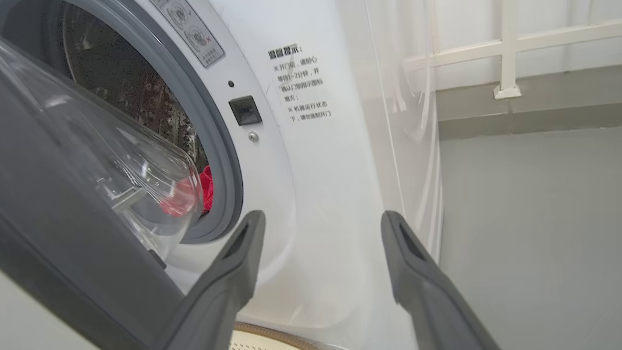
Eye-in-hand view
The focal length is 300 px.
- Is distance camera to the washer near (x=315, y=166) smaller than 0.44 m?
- Yes
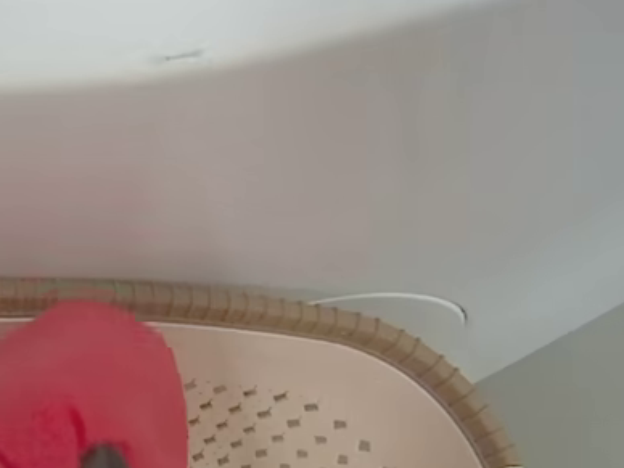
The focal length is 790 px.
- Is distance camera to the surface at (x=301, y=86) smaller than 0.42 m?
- Yes
